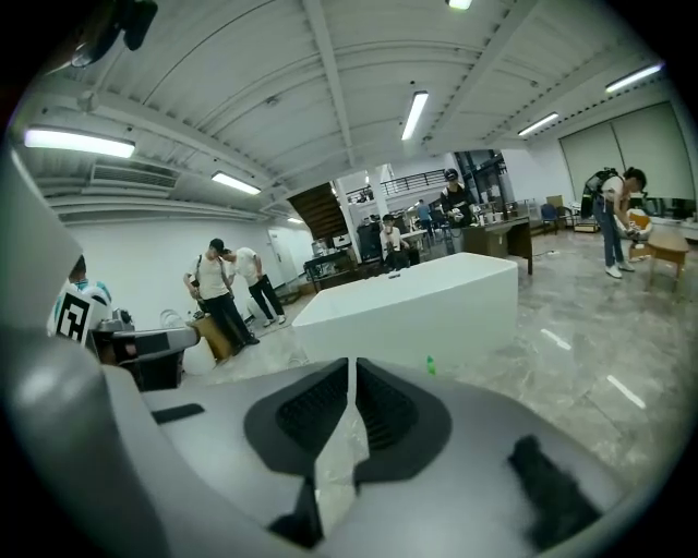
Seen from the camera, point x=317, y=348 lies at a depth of 0.98 meters.
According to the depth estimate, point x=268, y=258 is 5.05 meters from the camera.
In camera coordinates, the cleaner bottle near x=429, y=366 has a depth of 0.78 meters.
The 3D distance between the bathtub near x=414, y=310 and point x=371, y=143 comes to 3.40 meters.
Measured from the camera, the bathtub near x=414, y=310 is 0.86 meters away.
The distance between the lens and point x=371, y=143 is 2.71 meters.
